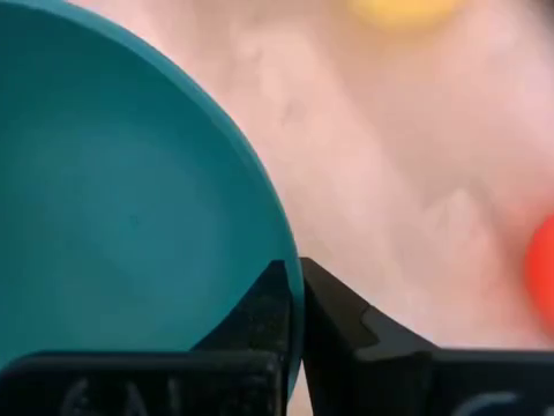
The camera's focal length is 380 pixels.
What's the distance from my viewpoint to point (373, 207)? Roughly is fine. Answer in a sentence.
That's 28 centimeters.
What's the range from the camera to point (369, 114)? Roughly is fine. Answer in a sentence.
I'd estimate 29 centimeters.
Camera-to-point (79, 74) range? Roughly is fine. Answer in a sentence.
Point (79, 74) sits about 10 centimeters away.
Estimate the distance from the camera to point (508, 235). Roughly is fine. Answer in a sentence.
I'd estimate 28 centimeters.
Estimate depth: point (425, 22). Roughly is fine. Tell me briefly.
Around 29 centimeters.
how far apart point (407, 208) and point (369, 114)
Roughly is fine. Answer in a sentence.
They're about 8 centimeters apart.
